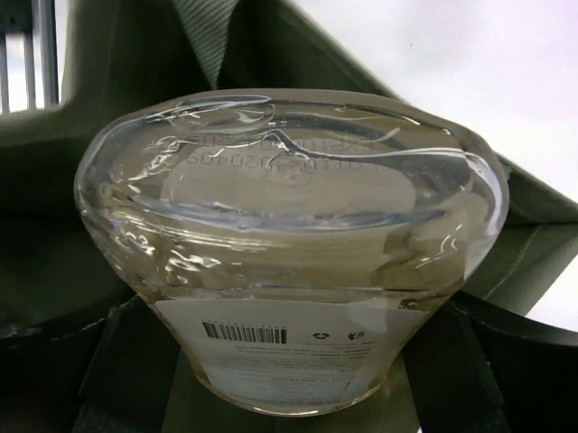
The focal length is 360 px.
How much distance separates the camera from point (x=85, y=335) (cm)? Just the number. Answer: 7.5
Which of point (x=402, y=69) and point (x=542, y=263) is the camera farther from? Answer: point (x=402, y=69)
What distance separates point (x=85, y=335) from point (x=525, y=297) (cm)? Just the number. Answer: 14.2
the camera and point (x=475, y=89) more than 20 cm apart? Reply YES or NO. Answer: YES
Work out how far point (x=525, y=297) is from the camera's viewpoint. I need it in cm. Just the number. Answer: 13.0
